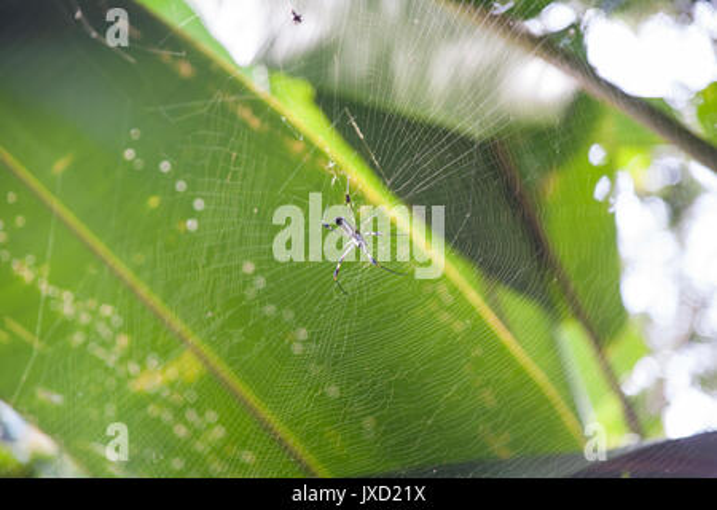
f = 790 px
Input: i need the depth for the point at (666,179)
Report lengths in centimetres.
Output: 85.6
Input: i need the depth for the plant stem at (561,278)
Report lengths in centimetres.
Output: 84.7
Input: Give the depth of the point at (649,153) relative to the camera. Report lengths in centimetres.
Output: 84.9
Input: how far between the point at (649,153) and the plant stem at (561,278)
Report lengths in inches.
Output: 6.5
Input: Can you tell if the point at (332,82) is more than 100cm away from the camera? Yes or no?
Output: no
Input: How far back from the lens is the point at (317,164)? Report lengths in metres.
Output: 0.816
